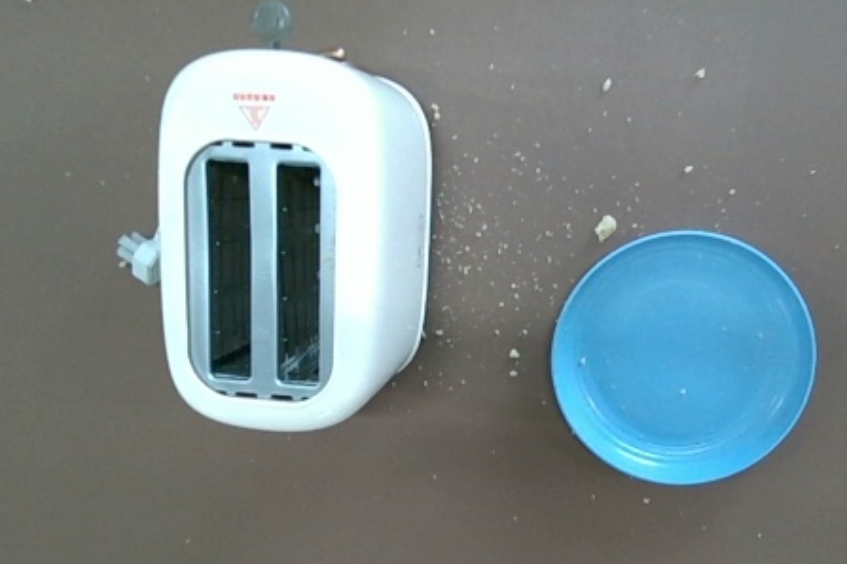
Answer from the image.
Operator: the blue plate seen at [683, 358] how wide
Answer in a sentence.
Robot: For the blue plate seen at [683, 358], the width is 7.7 inches.
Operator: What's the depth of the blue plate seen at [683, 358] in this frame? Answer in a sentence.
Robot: The blue plate seen at [683, 358] lies at roughly 22.5 inches from the camera.
